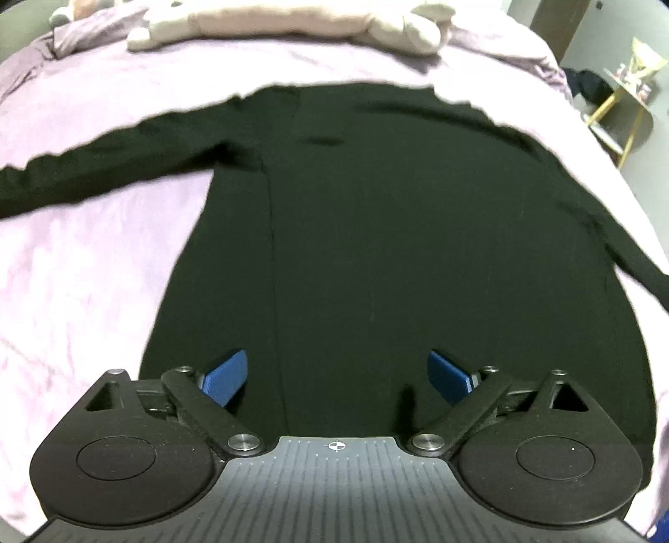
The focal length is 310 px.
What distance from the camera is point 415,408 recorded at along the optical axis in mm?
169

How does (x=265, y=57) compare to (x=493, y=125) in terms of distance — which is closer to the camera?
(x=493, y=125)

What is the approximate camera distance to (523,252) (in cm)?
25.2

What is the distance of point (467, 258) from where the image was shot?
236 mm

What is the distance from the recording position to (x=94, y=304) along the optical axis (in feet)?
0.575

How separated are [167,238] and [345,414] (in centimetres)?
17.8

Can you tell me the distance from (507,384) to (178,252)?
0.216 m

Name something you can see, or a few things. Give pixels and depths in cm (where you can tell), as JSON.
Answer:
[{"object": "small yellow-legged side table", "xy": [627, 96]}, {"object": "lilac bed cover", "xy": [84, 272], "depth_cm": 18.5}]

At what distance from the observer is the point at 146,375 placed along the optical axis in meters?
0.154

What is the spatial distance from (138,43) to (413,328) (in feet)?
2.444

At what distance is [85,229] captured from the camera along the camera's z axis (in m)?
0.205

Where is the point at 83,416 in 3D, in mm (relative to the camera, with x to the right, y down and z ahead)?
(-66, 37, 56)

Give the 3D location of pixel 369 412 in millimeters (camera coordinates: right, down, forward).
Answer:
(19, 77, 165)

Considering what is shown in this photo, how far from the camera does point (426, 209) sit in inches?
10.17

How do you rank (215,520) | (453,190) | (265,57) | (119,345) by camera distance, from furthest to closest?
(265,57) > (453,190) > (119,345) > (215,520)

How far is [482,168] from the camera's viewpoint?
31.0 cm

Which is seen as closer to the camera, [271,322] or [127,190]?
[271,322]

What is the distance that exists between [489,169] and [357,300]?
241mm
